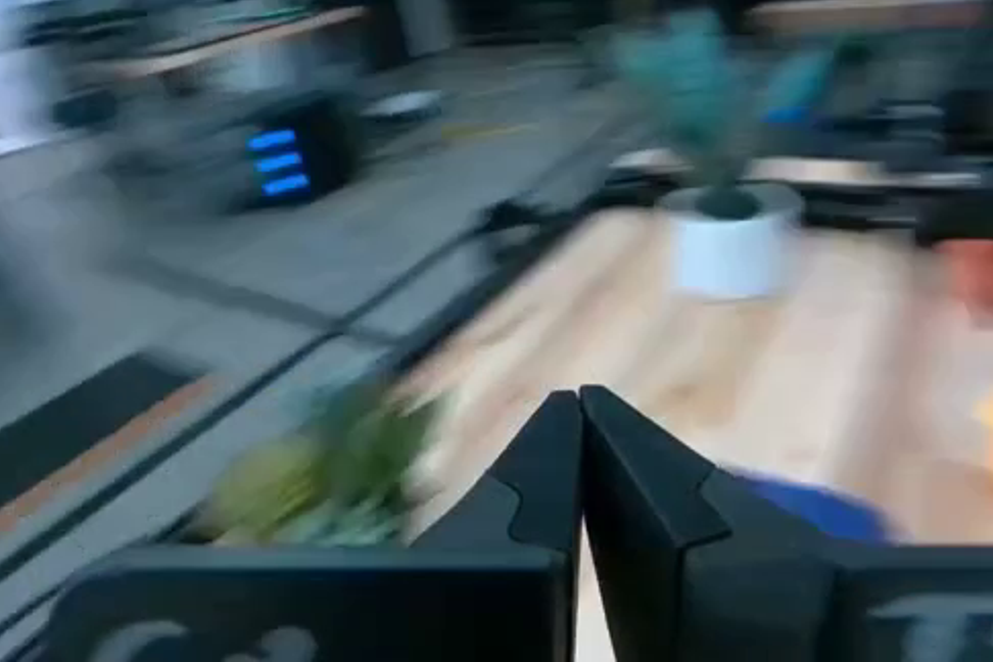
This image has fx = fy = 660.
Query: Left/right offset of the trailing succulent @ <313, 489> with respect to the end effector? (Unit: inches)
Result: 4.5 left
Query: how far forward must the claw go to be level with the trailing succulent @ <313, 489>
(Unit: inches)
Result: 7.6
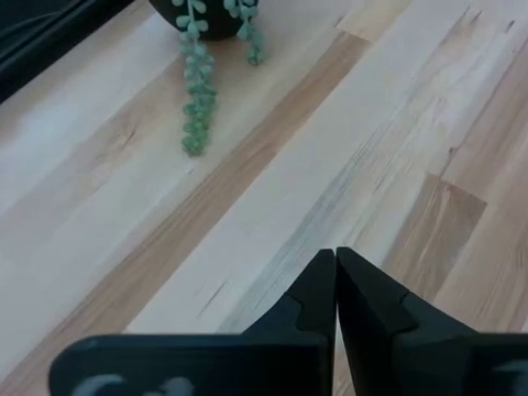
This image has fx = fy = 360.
Query: Left/right offset of the trailing succulent @ <202, 86> with respect to the end effector? (Unit: inches)
Result: 3.3 left
Query: how far forward must the claw go to be level with the trailing succulent @ <202, 86>
(Unit: inches)
Result: 7.2
